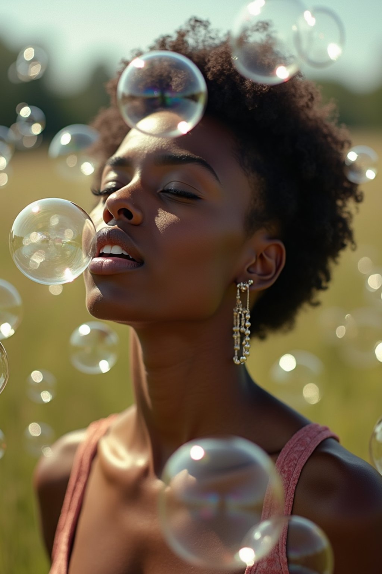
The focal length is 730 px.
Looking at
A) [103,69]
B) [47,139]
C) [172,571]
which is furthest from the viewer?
[103,69]

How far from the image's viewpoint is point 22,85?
37906mm

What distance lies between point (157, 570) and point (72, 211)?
119 centimetres

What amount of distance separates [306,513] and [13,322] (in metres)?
1.43

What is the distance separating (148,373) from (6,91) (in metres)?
38.4

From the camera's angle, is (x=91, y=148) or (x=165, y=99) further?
(x=91, y=148)

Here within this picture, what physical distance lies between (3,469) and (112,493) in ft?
7.04

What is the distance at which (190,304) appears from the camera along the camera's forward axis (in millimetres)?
2316

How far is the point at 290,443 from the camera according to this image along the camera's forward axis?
2.34m

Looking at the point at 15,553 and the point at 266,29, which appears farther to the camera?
the point at 15,553

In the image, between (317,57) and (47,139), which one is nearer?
(317,57)

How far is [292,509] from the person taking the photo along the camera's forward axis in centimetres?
222

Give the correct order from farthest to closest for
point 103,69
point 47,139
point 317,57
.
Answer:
point 103,69
point 47,139
point 317,57

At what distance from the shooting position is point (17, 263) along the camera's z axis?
2400mm

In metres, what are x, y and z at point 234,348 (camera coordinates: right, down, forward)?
(0.15, 0.21, 2.55)

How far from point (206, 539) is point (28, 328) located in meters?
6.40

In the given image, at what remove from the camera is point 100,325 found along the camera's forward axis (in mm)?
3479

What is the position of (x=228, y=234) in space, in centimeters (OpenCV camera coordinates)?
(13, -17, 241)

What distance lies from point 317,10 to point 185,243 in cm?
133

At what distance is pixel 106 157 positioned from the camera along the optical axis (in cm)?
329

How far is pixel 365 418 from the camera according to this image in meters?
5.28

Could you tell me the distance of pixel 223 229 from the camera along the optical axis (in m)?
2.39

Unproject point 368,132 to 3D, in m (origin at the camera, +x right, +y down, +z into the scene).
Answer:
(6.45, -5.61, 26.44)
